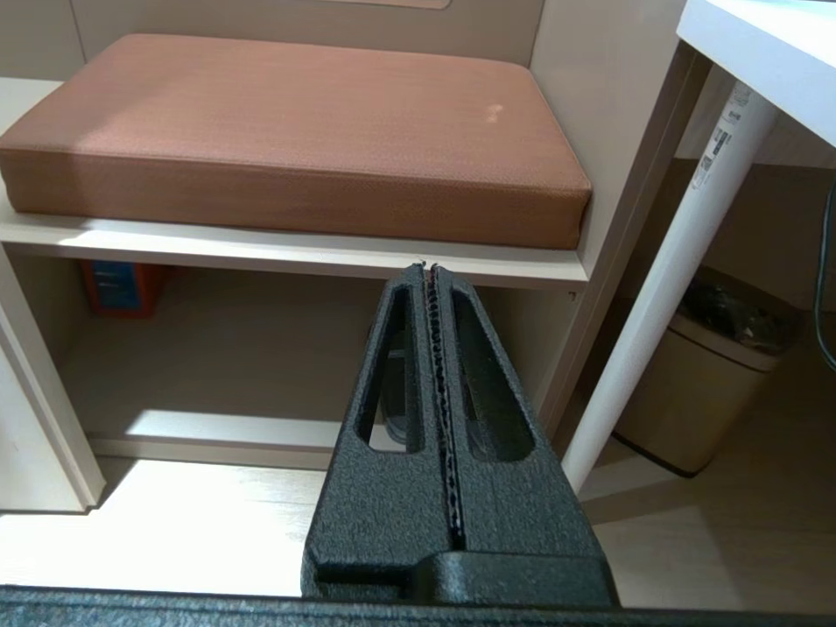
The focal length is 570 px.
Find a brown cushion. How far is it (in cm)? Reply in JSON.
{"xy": [291, 129], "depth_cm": 68.4}
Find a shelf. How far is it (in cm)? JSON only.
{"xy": [246, 250], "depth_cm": 65.5}
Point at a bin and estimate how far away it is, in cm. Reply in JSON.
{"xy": [720, 382], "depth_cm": 81.0}
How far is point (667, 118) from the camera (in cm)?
51.8
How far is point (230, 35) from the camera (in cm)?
94.2
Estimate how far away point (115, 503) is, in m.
0.847
